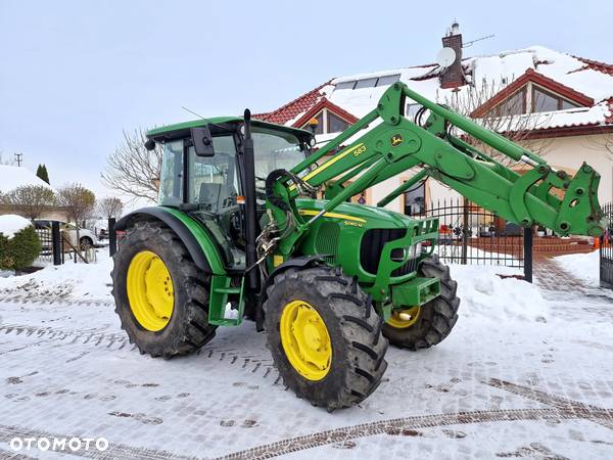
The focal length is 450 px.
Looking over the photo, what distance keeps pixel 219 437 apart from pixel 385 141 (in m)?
2.40

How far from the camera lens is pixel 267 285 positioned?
3.60 metres

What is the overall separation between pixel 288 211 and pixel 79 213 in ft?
121

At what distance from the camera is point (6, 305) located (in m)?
7.39

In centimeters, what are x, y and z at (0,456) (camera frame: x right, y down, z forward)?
(-184, 136, 272)

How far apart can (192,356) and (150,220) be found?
1503 millimetres

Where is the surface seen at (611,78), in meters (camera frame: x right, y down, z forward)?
(10.61, -5.28, 15.74)

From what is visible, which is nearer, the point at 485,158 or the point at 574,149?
the point at 485,158

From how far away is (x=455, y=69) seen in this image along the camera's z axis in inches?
712

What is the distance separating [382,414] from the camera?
3.17m

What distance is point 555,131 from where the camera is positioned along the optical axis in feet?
47.4

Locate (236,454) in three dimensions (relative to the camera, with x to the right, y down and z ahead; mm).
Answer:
(-417, 1336, 2695)

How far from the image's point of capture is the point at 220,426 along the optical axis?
9.95ft

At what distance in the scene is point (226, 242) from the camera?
14.0 ft

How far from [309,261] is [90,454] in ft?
6.04

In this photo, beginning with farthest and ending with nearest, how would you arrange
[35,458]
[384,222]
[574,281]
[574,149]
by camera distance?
1. [574,149]
2. [574,281]
3. [384,222]
4. [35,458]

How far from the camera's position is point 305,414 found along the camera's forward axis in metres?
3.18

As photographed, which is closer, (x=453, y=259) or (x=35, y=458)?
(x=35, y=458)

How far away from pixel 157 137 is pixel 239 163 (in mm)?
1168

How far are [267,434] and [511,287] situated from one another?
199 inches

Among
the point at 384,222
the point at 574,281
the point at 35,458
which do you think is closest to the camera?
the point at 35,458

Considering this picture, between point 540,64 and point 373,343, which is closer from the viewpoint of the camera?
point 373,343

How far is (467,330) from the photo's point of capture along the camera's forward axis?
211 inches
